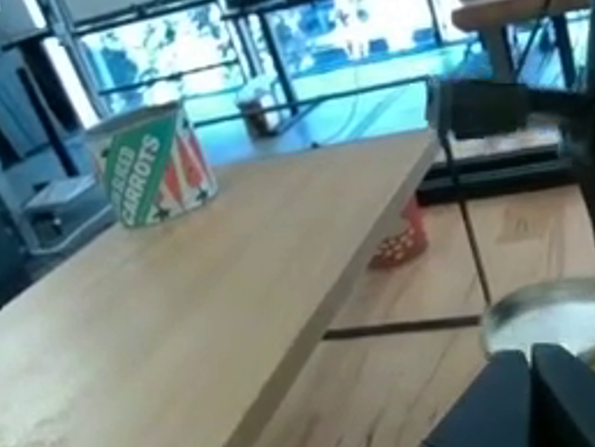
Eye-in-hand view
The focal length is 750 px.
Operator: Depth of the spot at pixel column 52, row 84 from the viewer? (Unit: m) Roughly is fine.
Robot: about 4.42 meters
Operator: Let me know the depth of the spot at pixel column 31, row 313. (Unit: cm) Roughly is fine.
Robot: about 40 centimeters
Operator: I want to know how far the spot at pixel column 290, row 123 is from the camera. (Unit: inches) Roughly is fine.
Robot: about 157 inches
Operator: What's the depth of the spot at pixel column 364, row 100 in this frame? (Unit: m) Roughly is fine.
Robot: about 3.84 meters
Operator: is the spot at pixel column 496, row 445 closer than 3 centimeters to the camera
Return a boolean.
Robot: false
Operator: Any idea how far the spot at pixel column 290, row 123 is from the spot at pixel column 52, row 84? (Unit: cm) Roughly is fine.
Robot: about 136 centimeters
